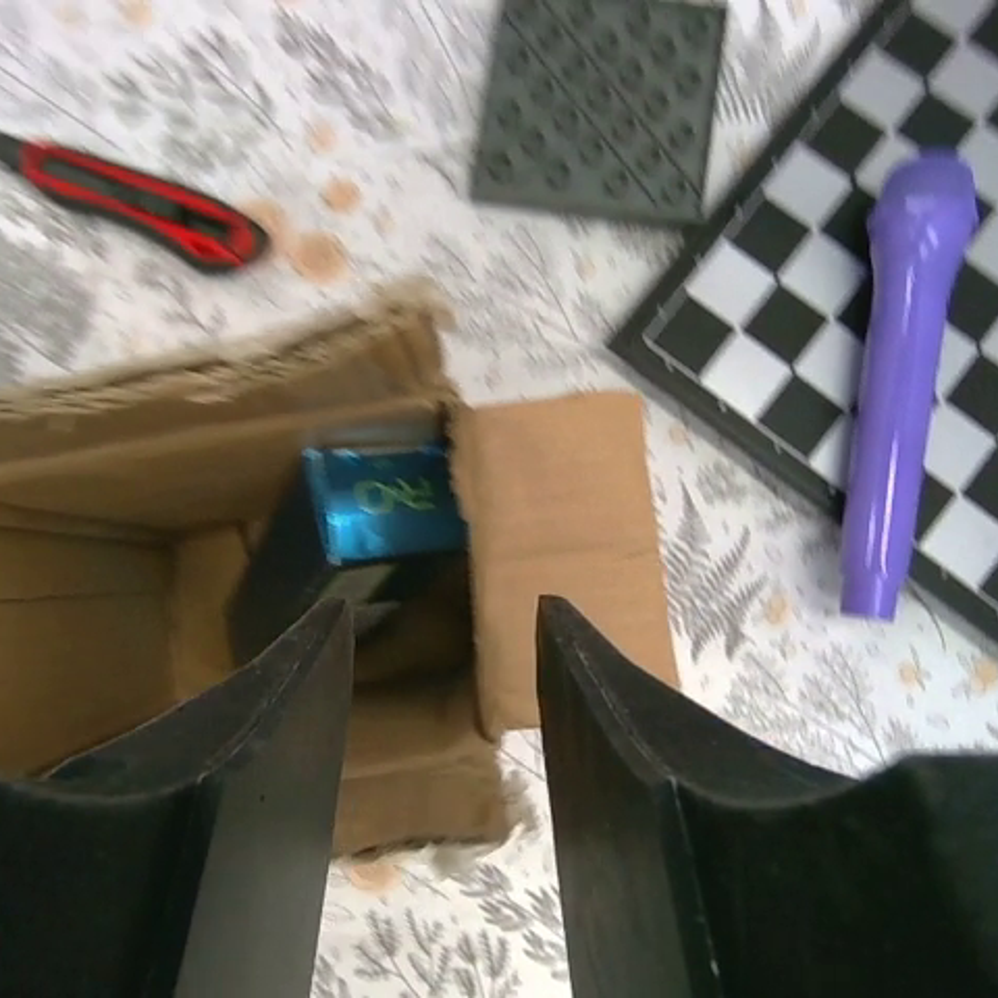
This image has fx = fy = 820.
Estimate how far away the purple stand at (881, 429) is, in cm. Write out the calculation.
Real size ≈ 23.1 cm
Endpoints: (845, 611), (937, 150)
Size in the image = √((937 - 845)² + (611 - 150)²) = 470 px
Distance = focal length · real size / size in the image = 820 · 23.1 / 470 = 40.3 cm
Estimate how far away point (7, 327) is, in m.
0.461
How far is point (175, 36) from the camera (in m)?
0.478
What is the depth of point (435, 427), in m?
0.256
